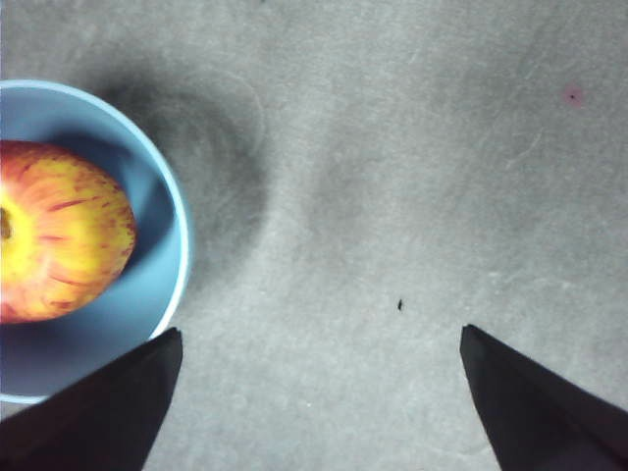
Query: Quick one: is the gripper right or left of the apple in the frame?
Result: right
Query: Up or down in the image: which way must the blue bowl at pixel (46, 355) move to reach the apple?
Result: up
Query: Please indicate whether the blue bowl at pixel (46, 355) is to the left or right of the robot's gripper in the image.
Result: left
